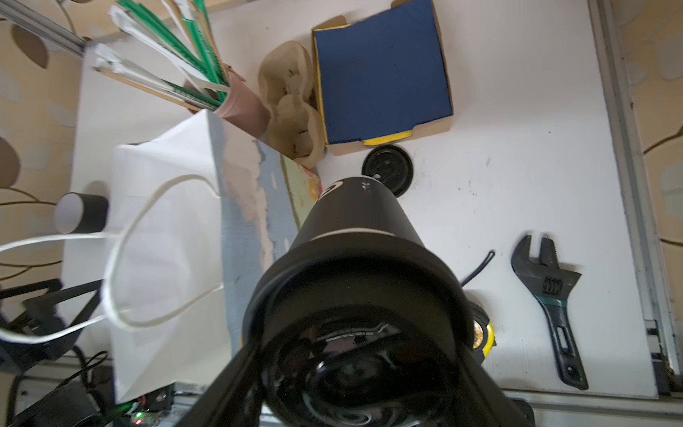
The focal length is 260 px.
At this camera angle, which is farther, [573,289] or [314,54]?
[314,54]

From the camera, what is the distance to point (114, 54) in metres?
0.361

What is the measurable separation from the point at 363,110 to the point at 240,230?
0.278m

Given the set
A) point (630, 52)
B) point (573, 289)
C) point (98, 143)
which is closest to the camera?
point (573, 289)

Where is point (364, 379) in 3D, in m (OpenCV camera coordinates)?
(0.008, 0.049, 0.084)

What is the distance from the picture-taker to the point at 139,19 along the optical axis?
0.353 metres

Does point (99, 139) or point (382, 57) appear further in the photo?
point (99, 139)

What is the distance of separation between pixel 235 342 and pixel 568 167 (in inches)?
18.84

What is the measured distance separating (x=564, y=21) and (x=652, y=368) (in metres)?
0.485

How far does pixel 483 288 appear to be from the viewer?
1.278ft

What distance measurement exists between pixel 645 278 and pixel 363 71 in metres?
0.499

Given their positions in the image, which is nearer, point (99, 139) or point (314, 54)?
point (314, 54)

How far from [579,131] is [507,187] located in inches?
4.98

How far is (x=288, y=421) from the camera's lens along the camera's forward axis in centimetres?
9.1

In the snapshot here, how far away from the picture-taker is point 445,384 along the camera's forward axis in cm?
7.8

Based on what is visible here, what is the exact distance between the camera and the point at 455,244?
0.405m

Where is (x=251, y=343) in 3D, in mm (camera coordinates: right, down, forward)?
(-29, 39, 88)

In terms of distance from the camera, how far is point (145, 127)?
61.2cm

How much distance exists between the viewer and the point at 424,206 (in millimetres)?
423

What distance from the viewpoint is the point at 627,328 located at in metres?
0.336

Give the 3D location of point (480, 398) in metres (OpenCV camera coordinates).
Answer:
(0.036, 0.044, 0.067)

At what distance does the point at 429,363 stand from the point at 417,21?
0.473 meters

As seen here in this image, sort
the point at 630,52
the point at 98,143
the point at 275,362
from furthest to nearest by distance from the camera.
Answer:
1. the point at 98,143
2. the point at 630,52
3. the point at 275,362
